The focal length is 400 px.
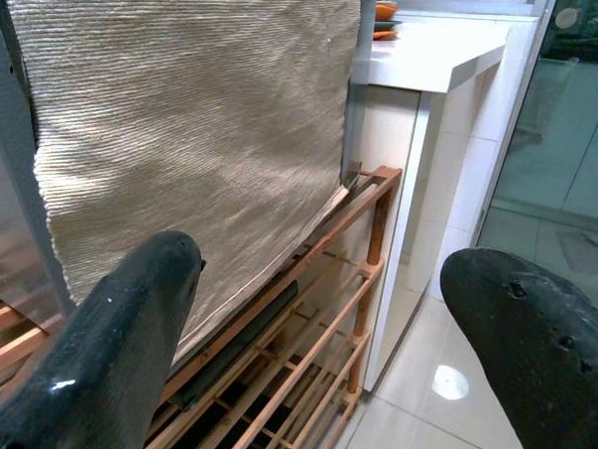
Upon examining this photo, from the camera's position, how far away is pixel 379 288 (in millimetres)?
739

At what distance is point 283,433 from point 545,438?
62.1cm

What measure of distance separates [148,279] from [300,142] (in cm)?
29.4

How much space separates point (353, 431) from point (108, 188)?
2.815ft

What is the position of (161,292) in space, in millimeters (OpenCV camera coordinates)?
(-26, 13, 75)

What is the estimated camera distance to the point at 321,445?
2.690 feet

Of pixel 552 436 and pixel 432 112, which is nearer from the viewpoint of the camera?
pixel 552 436

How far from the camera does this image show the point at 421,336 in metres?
1.06

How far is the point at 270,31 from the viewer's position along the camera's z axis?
26.8 centimetres

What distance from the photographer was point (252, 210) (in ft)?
1.03

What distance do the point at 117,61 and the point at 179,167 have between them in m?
0.07

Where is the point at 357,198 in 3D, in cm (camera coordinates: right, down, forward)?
(8.1, -3.7, 55.2)

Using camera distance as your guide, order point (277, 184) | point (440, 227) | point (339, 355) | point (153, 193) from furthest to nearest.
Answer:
point (440, 227)
point (339, 355)
point (277, 184)
point (153, 193)

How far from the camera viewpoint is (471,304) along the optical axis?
89 mm

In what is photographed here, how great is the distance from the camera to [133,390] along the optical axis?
0.07m

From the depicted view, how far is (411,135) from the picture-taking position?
58.7cm

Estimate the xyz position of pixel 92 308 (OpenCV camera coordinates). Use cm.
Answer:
(-3.3, 1.3, 6.3)

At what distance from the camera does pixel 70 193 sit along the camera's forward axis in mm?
185

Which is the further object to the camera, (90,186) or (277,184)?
(277,184)

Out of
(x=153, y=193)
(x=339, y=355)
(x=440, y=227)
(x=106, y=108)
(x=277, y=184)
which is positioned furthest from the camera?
(x=440, y=227)

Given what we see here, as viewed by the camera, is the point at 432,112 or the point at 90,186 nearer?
the point at 90,186

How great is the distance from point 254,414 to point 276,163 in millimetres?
353

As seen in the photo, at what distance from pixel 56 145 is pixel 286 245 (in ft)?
0.77
